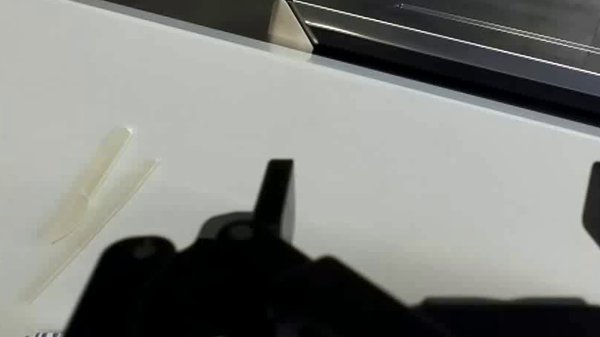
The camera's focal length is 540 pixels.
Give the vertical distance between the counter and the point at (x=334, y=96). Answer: Its height is 0.0 in.
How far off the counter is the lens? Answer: It's 16.6 in up.
